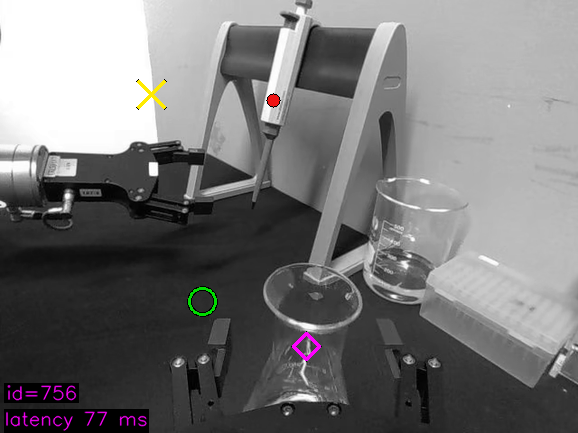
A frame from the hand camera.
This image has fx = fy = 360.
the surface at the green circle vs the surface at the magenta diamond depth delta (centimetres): 21.5
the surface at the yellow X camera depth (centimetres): 102.6
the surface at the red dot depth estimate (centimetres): 40.3
